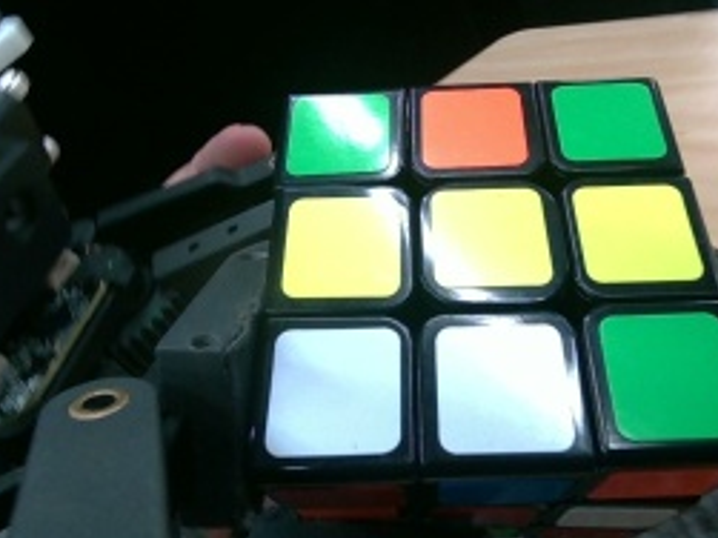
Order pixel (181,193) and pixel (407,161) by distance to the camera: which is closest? pixel (407,161)
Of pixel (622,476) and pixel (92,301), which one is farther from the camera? pixel (92,301)
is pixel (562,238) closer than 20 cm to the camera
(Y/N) Y
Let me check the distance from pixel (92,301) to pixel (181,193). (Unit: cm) 3.8
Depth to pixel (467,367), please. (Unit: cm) 7.9
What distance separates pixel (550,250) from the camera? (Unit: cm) 8.4
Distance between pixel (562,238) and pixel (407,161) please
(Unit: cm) 2.6
